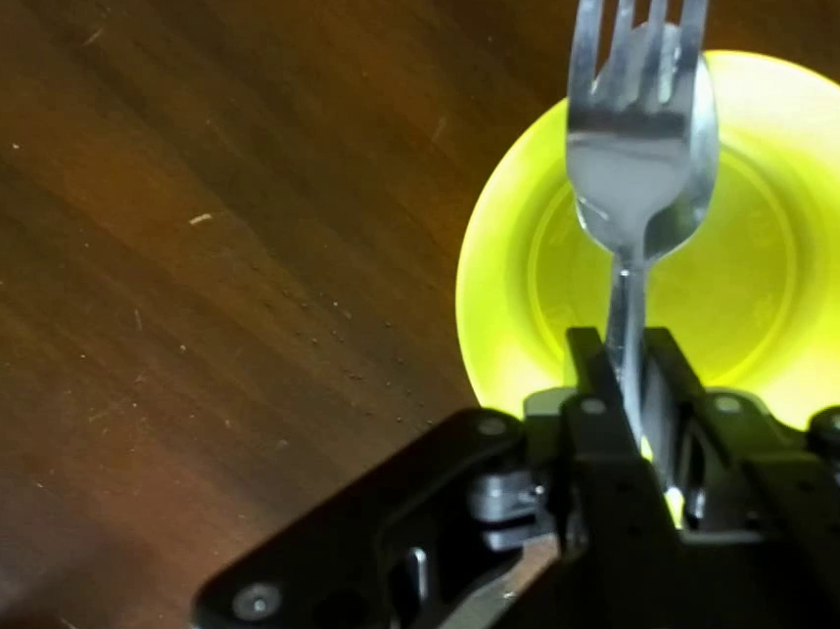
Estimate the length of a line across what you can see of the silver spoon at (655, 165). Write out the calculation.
Real size ≈ 3.6 cm
Edge pixels: (566, 165), (717, 165)
Apparent size = 717 - 566 = 151 px
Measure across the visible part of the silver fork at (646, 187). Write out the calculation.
Real size ≈ 3.4 cm
Edge pixels: (572, 187), (714, 187)
Apparent size = 714 - 572 = 142 px
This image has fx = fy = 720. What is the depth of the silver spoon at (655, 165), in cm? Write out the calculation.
Distance = focal length · real size / apparent size = 720 · 3.6 / 151 = 17.2 cm
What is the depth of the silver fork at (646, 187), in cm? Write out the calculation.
Distance = focal length · real size / apparent size = 720 · 3.4 / 142 = 17.2 cm
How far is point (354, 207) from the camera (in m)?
0.23
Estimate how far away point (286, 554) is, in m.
0.09
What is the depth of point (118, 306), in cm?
23.4
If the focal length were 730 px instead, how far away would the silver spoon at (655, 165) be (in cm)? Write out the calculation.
Distance = focal length · real size / apparent size = 730 · 3.6 / 151 = 17.4 cm
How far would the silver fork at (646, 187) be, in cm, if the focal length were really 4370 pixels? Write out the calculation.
Distance = focal length · real size / apparent size = 4370 · 3.4 / 142 = 104.6 cm
